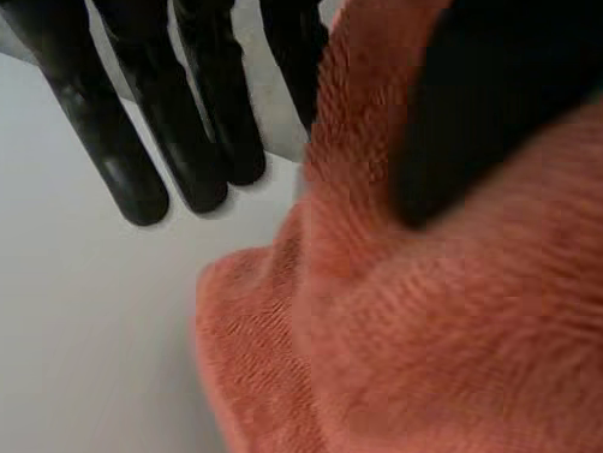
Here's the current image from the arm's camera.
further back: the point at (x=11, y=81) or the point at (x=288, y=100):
the point at (x=288, y=100)
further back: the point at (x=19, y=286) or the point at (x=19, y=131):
the point at (x=19, y=131)
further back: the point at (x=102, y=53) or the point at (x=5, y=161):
the point at (x=102, y=53)
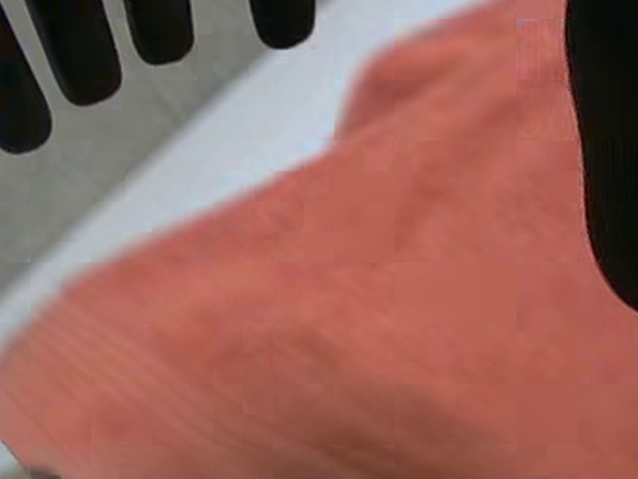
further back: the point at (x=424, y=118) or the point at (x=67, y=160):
the point at (x=67, y=160)
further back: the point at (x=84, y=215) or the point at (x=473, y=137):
the point at (x=84, y=215)
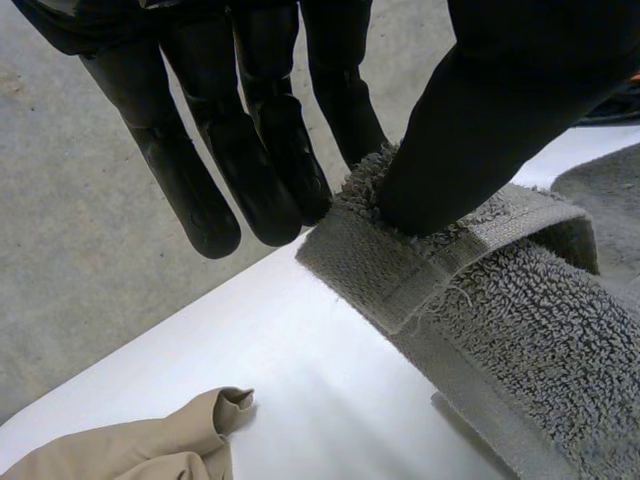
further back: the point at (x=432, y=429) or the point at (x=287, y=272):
the point at (x=287, y=272)
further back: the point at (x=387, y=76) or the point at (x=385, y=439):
the point at (x=387, y=76)
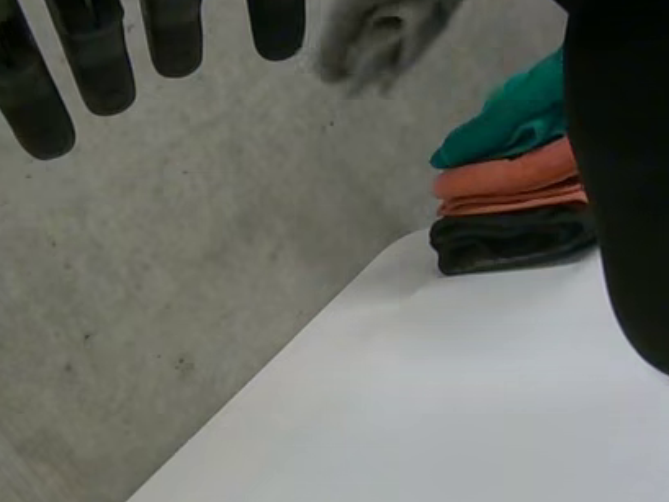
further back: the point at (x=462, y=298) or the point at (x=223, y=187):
the point at (x=223, y=187)
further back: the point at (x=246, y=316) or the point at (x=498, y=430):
the point at (x=246, y=316)
